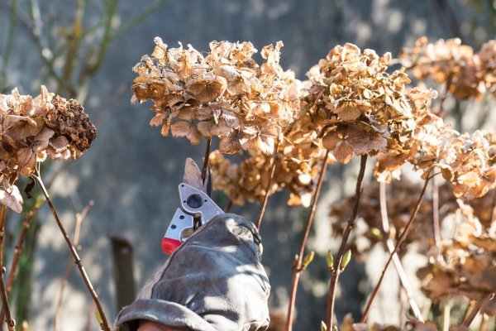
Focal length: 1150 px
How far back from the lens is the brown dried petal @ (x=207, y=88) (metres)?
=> 1.19m.
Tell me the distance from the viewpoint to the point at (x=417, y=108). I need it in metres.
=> 1.26m.
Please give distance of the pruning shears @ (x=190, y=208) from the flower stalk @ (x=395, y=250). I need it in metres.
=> 0.25m.
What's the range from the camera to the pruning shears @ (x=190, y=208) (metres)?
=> 1.21m.
